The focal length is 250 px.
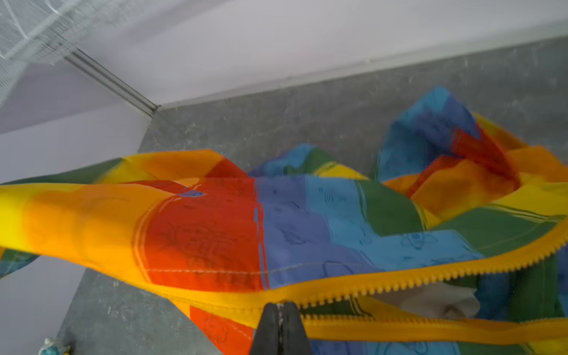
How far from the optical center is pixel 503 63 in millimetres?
326

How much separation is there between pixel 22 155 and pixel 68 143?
8.8 centimetres

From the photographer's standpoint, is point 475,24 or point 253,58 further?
point 253,58

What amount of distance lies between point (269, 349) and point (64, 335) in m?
0.742

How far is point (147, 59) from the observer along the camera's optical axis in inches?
22.94

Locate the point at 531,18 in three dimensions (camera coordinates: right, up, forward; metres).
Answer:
(0.292, 0.177, 0.305)

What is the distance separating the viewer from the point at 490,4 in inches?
11.98

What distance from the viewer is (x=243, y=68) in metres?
0.522

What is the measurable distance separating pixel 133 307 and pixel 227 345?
404 millimetres

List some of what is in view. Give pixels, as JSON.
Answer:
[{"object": "zipper strip", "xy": [422, 276]}]

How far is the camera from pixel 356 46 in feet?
1.327

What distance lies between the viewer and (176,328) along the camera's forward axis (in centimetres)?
41.4

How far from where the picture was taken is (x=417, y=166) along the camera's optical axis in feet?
0.957

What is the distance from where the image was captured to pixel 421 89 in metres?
0.364

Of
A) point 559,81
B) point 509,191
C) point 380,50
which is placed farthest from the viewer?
point 380,50

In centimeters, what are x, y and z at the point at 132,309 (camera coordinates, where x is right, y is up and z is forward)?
(-29.0, -23.5, 48.1)

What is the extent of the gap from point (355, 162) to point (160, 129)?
556 mm

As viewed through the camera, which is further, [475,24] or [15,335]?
[15,335]
